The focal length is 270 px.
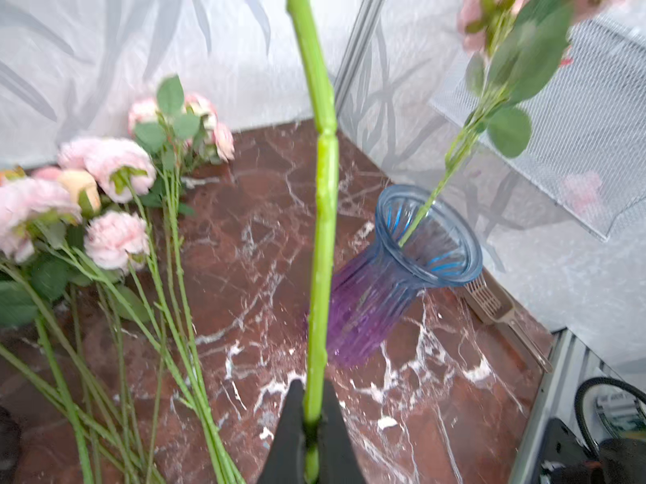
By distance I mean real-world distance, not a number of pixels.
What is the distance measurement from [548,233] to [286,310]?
0.525m

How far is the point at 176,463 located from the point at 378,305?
0.798 ft

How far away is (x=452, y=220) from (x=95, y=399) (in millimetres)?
388

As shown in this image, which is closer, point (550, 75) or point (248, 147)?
point (550, 75)

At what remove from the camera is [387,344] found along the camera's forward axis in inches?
16.28

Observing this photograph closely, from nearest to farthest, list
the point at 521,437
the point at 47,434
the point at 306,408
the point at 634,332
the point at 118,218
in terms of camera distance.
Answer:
1. the point at 306,408
2. the point at 47,434
3. the point at 118,218
4. the point at 521,437
5. the point at 634,332

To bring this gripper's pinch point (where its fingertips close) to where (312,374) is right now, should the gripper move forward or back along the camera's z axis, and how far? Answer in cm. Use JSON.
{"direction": "back", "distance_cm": 1.8}

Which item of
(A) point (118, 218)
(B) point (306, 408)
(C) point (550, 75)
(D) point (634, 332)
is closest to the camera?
(B) point (306, 408)

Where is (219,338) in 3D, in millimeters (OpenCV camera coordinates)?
(-130, 113, 336)

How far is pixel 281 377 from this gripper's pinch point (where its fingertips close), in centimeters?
26.8

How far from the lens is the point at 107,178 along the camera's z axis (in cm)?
33.5

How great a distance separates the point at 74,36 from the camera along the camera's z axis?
34.5 centimetres

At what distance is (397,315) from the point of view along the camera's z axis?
283 millimetres

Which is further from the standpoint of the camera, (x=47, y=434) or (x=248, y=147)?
(x=248, y=147)

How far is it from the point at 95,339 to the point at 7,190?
15.7cm

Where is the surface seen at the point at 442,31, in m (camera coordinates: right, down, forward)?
(0.236, -0.394, 0.549)

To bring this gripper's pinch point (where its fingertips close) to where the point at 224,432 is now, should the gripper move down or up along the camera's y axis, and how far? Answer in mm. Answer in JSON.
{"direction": "down", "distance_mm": 139}

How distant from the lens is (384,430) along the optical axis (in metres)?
0.342

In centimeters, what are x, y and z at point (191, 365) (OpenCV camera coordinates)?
(-15.2, 13.2, 30.7)

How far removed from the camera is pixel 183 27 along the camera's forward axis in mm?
419

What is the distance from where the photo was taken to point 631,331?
1.678 ft

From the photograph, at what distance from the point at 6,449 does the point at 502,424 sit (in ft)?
1.828

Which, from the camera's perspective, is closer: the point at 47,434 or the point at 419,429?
the point at 47,434

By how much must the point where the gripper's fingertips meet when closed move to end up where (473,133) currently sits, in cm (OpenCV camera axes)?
(13.0, -13.6, 13.8)

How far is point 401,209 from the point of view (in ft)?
0.875

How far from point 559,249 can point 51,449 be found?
77.8 cm

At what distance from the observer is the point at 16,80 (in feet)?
1.098
